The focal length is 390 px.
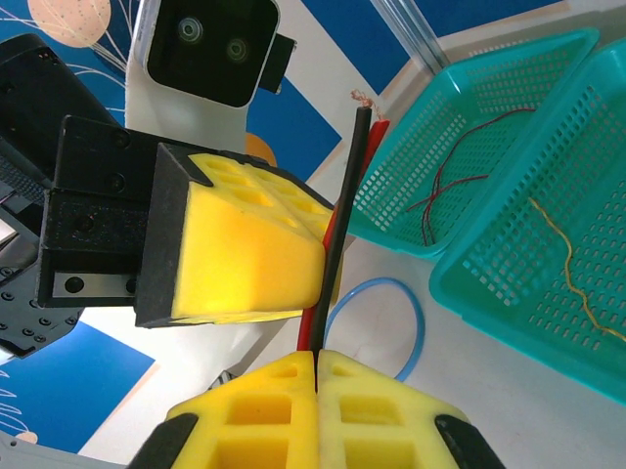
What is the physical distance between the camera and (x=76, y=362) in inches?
25.47

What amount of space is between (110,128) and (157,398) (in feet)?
2.375

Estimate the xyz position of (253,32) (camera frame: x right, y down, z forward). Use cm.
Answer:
(-2.1, -7.3, 13.9)

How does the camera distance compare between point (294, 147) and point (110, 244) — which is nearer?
point (110, 244)

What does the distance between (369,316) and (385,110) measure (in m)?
0.406

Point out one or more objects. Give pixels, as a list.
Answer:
- black cable (345, 215)

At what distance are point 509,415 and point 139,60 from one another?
40.6cm

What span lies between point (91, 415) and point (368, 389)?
31.04 inches

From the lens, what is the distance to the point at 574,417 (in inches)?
12.69

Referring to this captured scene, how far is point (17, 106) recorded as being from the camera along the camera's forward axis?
0.167 m

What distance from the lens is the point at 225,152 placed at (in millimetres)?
139

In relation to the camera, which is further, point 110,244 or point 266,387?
point 110,244

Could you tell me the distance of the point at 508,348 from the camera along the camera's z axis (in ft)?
1.302

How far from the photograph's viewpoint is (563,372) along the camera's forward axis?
255mm

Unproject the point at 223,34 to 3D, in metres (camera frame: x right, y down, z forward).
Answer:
(-0.031, -0.071, 0.135)

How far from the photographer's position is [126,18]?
55.3cm

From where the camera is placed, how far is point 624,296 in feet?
1.136

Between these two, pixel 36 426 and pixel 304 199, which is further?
pixel 36 426
